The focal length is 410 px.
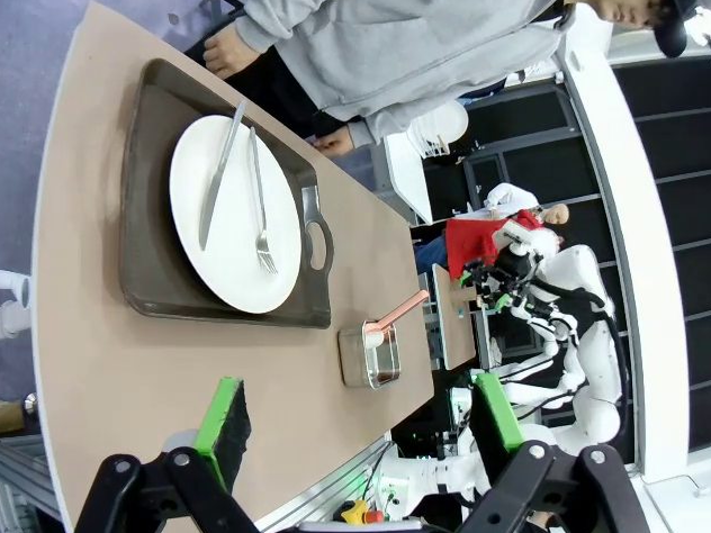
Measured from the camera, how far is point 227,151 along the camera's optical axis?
47.1 centimetres

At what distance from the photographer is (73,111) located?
29.9 centimetres

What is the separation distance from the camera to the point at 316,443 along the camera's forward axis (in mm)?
581

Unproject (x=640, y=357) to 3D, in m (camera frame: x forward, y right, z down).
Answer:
(3.505, 3.008, 0.943)

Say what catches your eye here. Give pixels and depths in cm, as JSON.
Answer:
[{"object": "table", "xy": [108, 357], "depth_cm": 30.4}]

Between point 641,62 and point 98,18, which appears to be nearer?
point 98,18

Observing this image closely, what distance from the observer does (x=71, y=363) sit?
26.8cm

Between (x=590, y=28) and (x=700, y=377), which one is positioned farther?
(x=590, y=28)

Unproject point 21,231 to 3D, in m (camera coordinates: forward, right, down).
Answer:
(0.942, -1.010, -0.112)

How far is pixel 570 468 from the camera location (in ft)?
0.302

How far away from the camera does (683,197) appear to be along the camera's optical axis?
3431 millimetres

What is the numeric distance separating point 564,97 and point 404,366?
4.803 metres

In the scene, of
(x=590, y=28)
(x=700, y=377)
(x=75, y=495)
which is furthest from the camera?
(x=590, y=28)

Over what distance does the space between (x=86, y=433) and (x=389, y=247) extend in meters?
0.927

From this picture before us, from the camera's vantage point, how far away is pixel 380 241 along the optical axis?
3.467ft

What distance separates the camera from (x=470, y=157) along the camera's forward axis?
4858 millimetres

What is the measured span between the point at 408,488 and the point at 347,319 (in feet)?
2.045

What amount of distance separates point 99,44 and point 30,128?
106.1 centimetres
